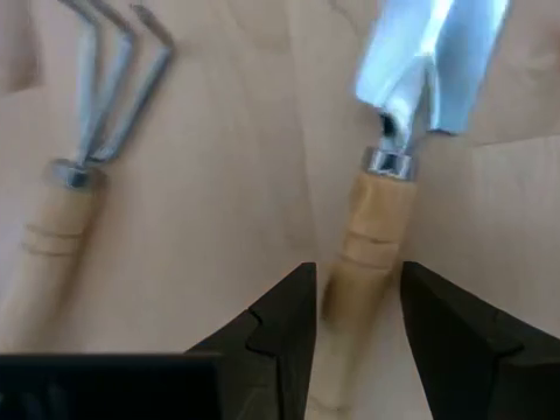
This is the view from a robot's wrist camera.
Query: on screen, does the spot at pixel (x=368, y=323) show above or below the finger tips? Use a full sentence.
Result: In the picture, the spot at pixel (x=368, y=323) is below the finger tips.
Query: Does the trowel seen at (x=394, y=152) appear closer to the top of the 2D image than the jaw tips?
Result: Yes.
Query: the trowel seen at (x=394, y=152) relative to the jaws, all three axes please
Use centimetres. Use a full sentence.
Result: Along the gripper's own axes, the trowel seen at (x=394, y=152) is offset from the fingertips by 1.0 cm right, 3.5 cm up and 0.8 cm forward.
